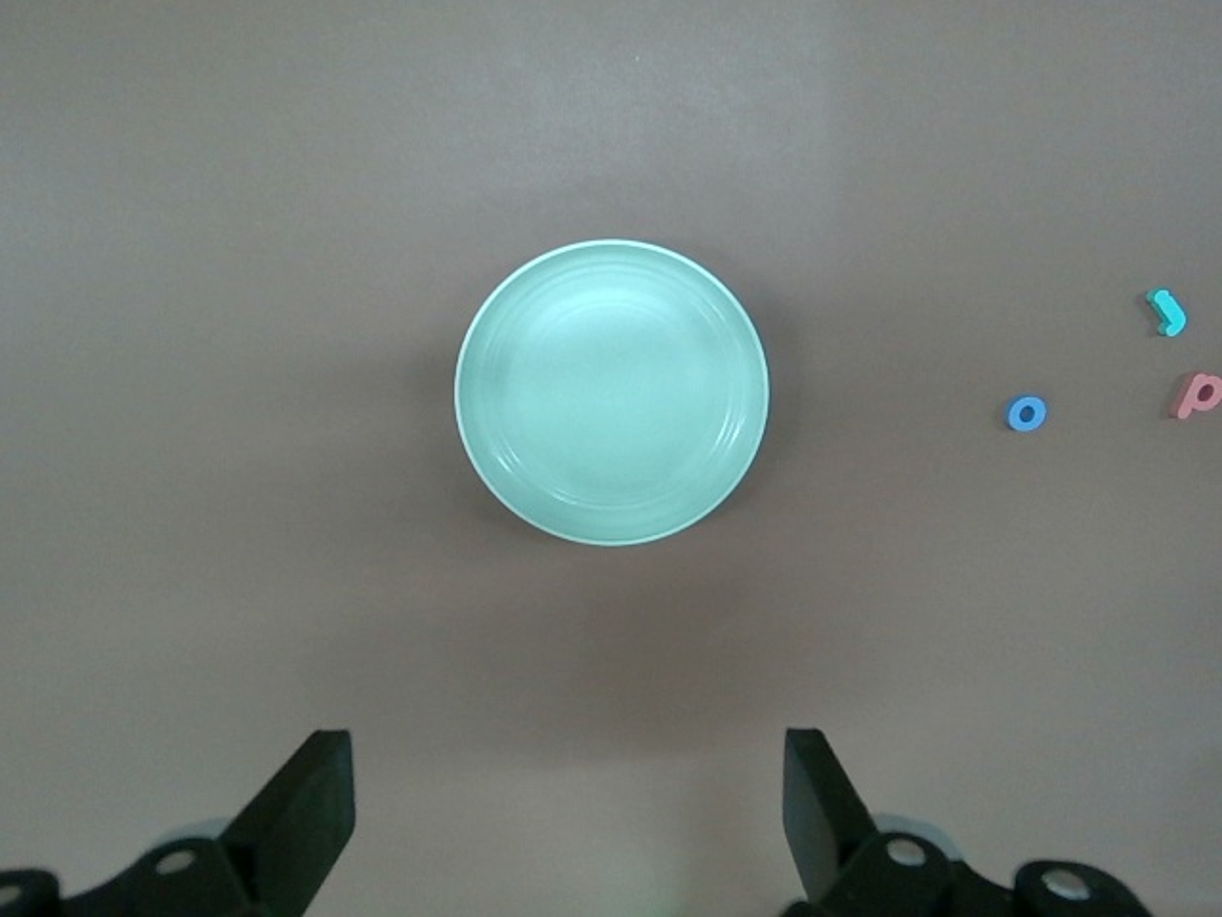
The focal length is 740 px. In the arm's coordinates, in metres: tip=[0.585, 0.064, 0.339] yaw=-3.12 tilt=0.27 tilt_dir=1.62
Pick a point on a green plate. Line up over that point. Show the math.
Green plate: at (613, 377)
Where the gripper would land: (596, 379)
Error right in the image ≈ 0.012 m
Error up in the image ≈ 0.002 m
Image right, in the arm's axes = (cos(yaw), sin(yaw)) = (cos(-3.12), sin(-3.12)) = (-1.000, -0.022)
Image up, in the arm's axes = (-sin(yaw), cos(yaw)) = (0.022, -1.000)
Move = error right · image right + error up · image up = 0.012 · (-1.000, -0.022) + 0.002 · (0.022, -1.000) = (-0.012, -0.002) m
Target = tip + move = (0.585, 0.064) + (-0.012, -0.002) = (0.573, 0.062) m
Length of the move = √((-0.012)² + (-0.002)²) = 0.012 m
Lined up to begin with (within 0.02 m)? 0.012 < 0.02, so yes
